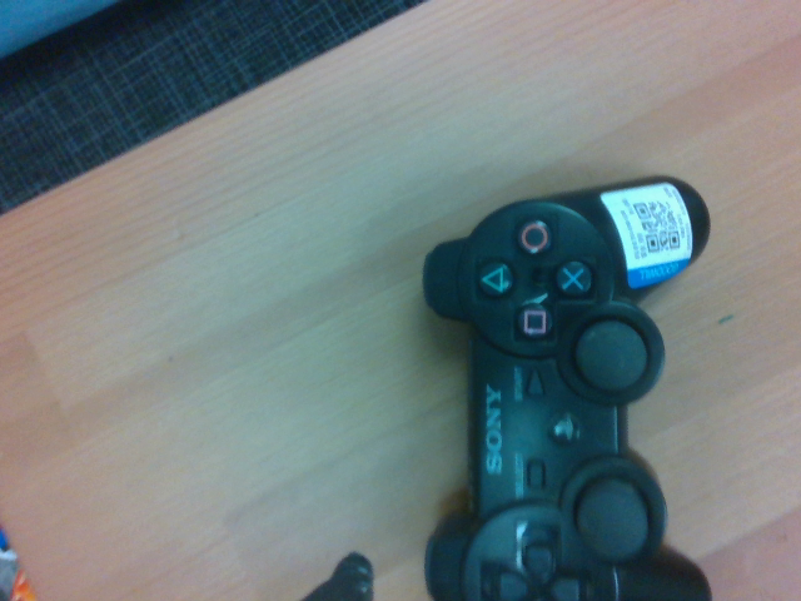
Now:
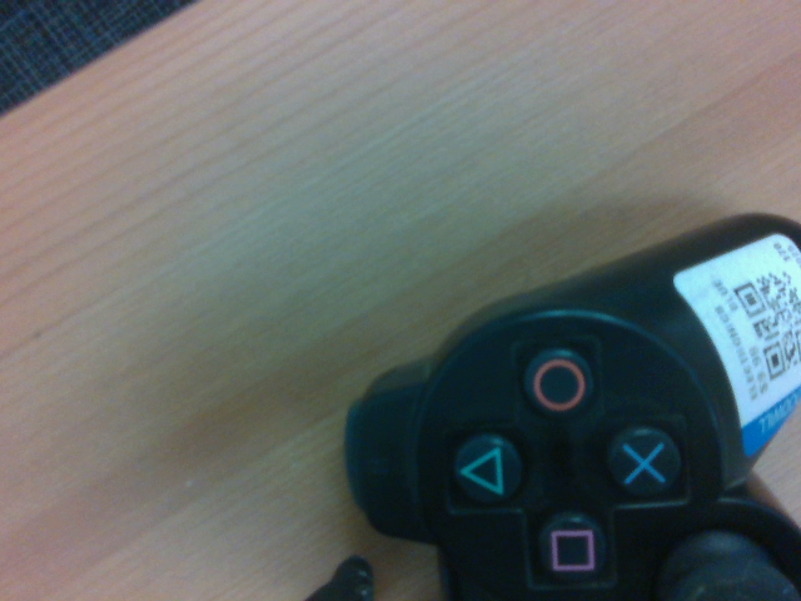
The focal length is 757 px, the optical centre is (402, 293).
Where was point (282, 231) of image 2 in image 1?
[393, 170]
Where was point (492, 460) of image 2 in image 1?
[498, 274]
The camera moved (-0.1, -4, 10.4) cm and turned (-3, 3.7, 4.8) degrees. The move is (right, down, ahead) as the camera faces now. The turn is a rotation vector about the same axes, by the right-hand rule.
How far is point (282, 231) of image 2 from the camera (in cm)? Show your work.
In image 1: (393, 170)
Lens distortion: small
Corrected for the turn = (393, 170) rotated by (3, -3.7, -4.8) degrees = (332, 132)
Shift in y = 132 - 231 = -99 px
Pixels from centre = 132 - 293 = -161 px
Depth = (focal length * move down - pixels from centre * move ahead) / shift = (757 * (-4) - (-161) * 10.4) / (-99) = (-3028 - (-1674.4)) / (-99) = -1353.6 / (-99) = 13.7 cm
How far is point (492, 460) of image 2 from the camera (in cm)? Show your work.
In image 1: (498, 274)
Lens distortion: small
Corrected for the turn = (498, 274) rotated by (3, -3.7, -4.8) degrees = (445, 229)
Shift in y = 229 - 460 = -231 px
Pixels from centre = 229 - 293 = -64 px
Depth = (focal length * move down - pixels from centre * move ahead) / shift = (757 * (-4) - (-64) * 10.4) / (-231) = (-3028 - (-665.6)) / (-231) = -2362.4 / (-231) = 10.2 cm
